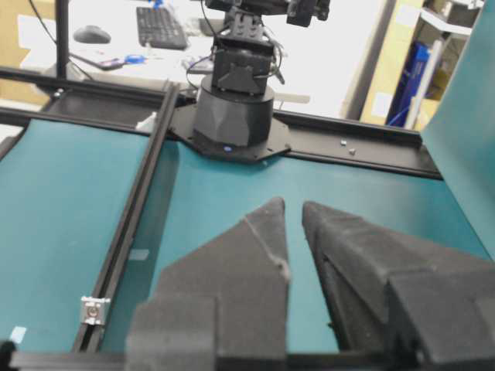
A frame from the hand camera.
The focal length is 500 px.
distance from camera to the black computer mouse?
about 127.1 cm
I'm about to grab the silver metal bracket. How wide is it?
about 2.2 cm
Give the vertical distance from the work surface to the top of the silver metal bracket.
about 6.6 cm
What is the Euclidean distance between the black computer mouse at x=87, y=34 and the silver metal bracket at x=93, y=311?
about 102.3 cm
